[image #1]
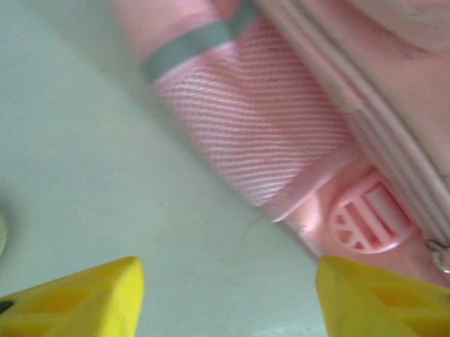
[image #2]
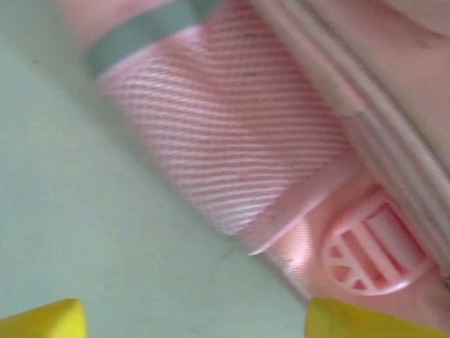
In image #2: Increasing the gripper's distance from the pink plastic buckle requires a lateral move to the left.
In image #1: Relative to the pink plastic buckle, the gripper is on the left.
